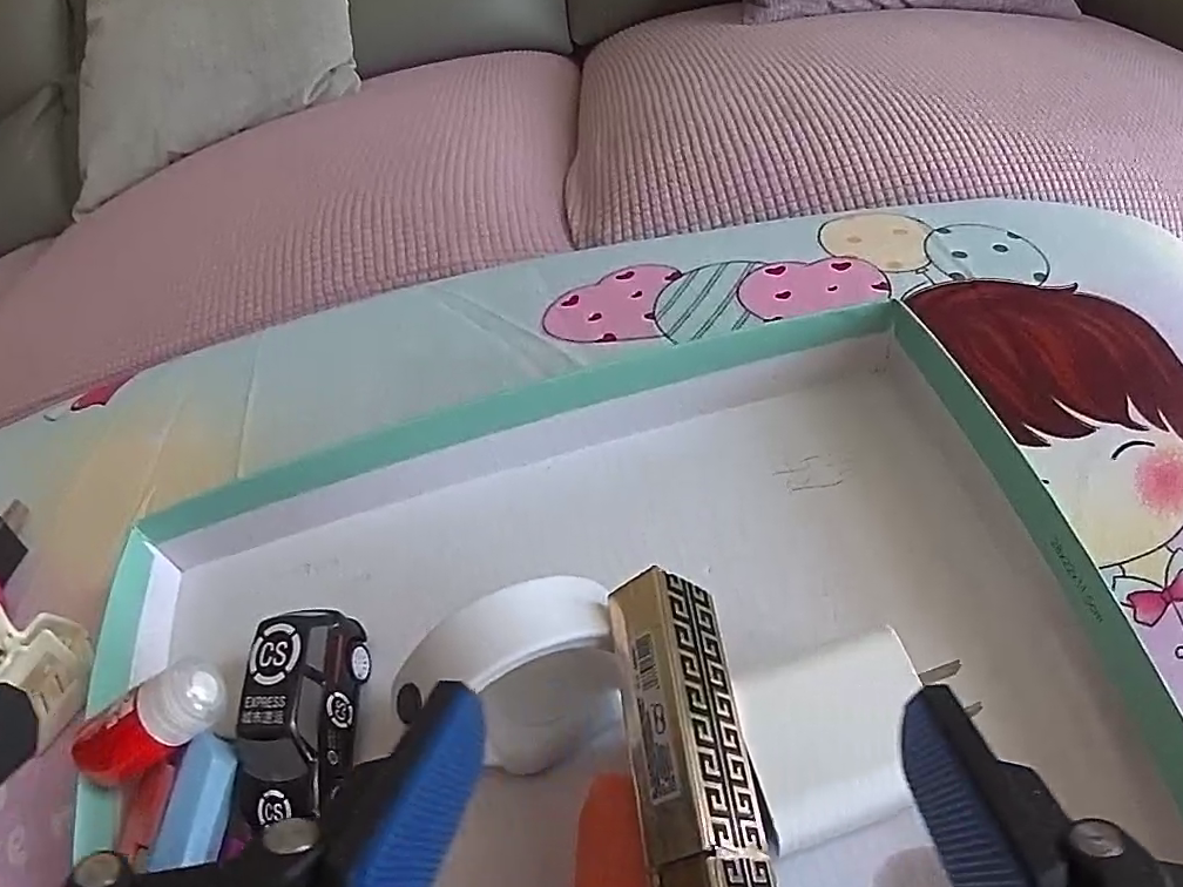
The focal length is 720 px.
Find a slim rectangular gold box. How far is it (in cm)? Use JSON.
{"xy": [695, 781], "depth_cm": 12.6}
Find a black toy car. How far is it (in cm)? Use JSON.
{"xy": [297, 724], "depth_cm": 16.2}
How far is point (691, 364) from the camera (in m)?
0.232
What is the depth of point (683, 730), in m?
0.133
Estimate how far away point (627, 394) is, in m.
0.234
